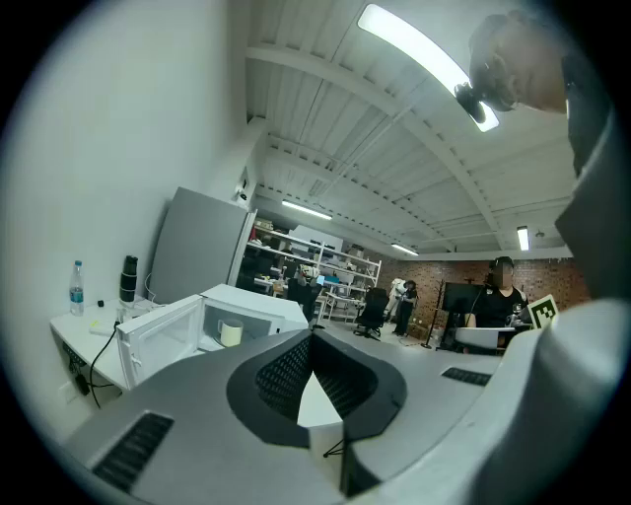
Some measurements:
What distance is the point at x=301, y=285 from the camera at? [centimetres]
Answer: ~211.8 cm
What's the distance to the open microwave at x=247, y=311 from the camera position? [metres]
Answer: ~0.530 m
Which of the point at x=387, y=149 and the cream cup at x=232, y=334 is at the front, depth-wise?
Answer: The cream cup at x=232, y=334
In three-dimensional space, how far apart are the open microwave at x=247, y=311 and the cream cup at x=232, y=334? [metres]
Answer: ~0.163 m
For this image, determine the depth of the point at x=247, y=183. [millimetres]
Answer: ~1848 mm
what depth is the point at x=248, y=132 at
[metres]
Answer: ~1.438 m
